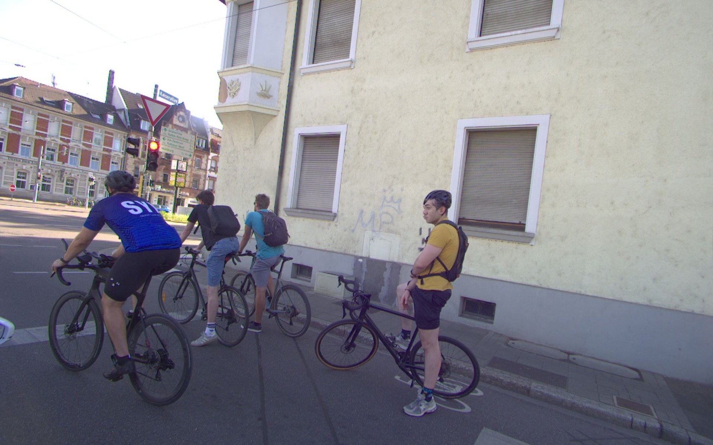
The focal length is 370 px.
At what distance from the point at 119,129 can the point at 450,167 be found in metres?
60.6

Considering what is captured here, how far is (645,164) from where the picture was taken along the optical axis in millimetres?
5379

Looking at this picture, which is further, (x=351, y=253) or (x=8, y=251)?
(x=8, y=251)

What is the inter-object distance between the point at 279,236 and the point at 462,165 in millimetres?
3691

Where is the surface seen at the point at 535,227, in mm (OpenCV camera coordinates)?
(2934, -84, 6073)

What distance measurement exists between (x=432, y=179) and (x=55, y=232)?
14.2m

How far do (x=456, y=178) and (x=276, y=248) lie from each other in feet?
11.9

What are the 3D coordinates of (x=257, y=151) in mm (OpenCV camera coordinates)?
(-2618, -2027, 9569)

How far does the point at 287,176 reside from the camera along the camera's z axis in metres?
8.98

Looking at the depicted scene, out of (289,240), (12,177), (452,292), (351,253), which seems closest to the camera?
(452,292)

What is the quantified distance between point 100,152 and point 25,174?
8665 mm

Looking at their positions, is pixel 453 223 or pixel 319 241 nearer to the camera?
pixel 453 223

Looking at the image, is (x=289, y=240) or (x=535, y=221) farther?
(x=535, y=221)

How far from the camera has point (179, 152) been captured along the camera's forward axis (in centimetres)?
1080

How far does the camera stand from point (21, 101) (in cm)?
4409

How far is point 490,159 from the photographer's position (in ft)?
21.8

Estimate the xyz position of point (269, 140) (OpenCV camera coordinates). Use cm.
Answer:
(-228, -226, 935)

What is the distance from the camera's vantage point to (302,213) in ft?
27.9

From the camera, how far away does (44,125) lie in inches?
1817

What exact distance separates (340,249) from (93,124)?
5721 cm

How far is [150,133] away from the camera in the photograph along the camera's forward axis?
57332 mm

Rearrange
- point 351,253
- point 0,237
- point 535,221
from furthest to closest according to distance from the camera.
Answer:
point 0,237
point 351,253
point 535,221

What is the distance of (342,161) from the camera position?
8116mm
